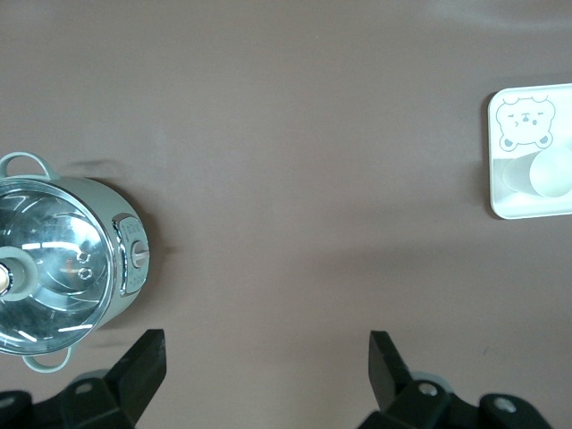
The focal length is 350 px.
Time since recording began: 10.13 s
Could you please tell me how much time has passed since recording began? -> 10.13 s
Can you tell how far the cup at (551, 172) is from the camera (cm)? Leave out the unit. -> 51.4
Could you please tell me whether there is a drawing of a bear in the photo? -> Yes, there is.
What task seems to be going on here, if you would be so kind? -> A robot gripper seems to be getting ready to handle kitchen items on a table, though the exact task isn't clear.
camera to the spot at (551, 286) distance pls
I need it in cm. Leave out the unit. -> 61.8
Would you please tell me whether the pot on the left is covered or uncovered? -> The pot is covered.
